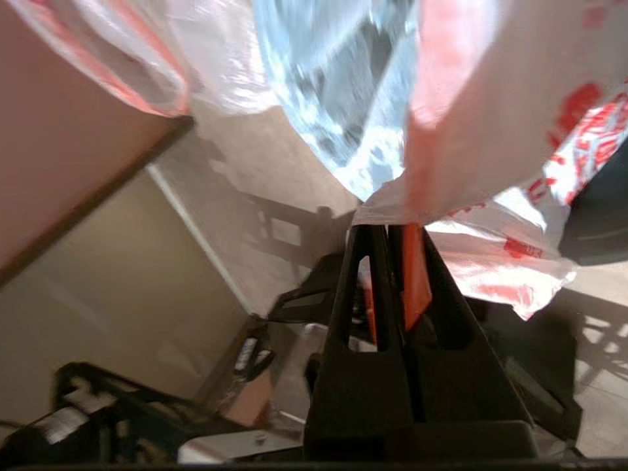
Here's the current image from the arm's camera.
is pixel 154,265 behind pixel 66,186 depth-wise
Yep.
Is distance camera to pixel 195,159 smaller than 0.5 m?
Nope.
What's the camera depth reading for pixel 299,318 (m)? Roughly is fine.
0.57 m.
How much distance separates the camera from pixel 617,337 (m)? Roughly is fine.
Looks like 0.64 m.
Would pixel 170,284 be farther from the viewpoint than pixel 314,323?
Yep.
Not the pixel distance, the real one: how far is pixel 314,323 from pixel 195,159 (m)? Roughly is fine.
Close to 0.49 m.
